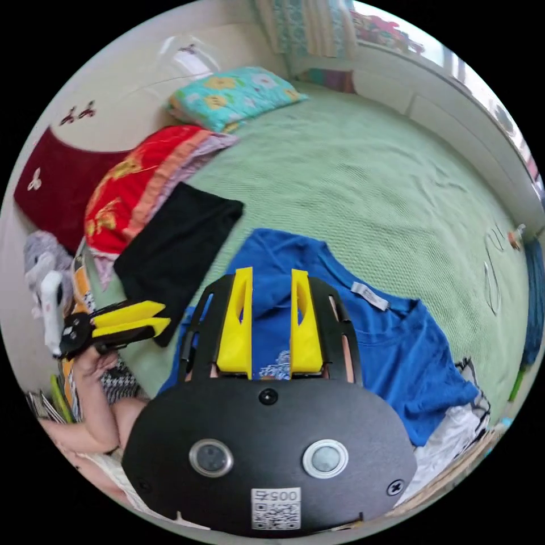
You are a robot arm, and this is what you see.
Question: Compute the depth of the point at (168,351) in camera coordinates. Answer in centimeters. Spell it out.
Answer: Twenty-four centimetres

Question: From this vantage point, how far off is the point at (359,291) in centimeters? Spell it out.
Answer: Twenty centimetres

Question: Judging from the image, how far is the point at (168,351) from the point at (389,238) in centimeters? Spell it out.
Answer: Forty-four centimetres

